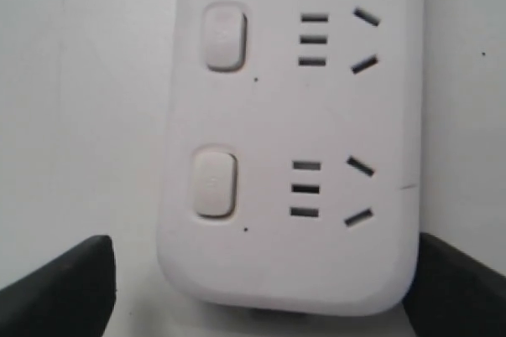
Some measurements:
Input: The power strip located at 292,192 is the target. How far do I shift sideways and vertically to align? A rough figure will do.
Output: right by 1 cm, then up by 3 cm
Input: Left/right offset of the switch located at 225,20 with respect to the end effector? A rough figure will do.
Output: left by 1 cm
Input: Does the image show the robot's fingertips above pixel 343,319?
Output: yes
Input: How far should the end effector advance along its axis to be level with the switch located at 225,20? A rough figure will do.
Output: 3 cm
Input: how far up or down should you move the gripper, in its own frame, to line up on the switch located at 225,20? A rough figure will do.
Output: up by 7 cm
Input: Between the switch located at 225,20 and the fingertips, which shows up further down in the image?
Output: the fingertips
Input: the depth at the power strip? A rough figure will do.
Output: 11 cm
